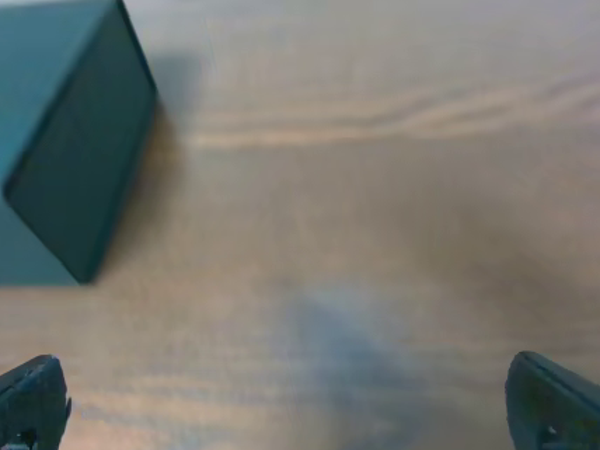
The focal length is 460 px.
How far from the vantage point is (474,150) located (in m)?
0.29

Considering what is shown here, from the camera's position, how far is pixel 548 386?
0.269 ft

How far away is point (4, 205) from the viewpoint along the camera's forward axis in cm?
19.0

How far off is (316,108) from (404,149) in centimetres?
7.4

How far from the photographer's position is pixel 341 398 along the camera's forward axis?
205 millimetres

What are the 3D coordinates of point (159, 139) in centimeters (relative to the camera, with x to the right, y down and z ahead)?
(-10.2, -6.2, 32.5)

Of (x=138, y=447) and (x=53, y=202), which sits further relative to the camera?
(x=53, y=202)

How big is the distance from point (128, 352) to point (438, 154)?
8.45 inches

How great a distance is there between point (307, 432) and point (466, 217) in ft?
0.47

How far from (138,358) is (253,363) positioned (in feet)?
0.19

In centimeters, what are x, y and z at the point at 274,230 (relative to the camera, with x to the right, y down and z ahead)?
(-1.5, 0.3, 26.5)

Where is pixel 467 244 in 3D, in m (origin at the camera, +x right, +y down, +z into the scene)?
(0.090, 0.010, 0.248)

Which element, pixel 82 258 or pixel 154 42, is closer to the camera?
pixel 82 258

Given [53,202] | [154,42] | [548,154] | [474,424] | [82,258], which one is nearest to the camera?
[474,424]

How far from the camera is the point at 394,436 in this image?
0.635ft

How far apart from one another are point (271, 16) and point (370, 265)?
0.926 feet

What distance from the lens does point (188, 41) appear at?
404mm

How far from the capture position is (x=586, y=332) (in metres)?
0.21

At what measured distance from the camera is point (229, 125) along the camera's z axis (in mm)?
327

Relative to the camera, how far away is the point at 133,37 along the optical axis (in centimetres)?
31.5

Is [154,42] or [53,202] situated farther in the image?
[154,42]

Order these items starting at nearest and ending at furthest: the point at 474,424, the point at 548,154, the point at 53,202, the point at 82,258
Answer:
the point at 474,424 < the point at 53,202 < the point at 82,258 < the point at 548,154

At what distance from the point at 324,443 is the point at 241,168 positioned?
17.4 cm
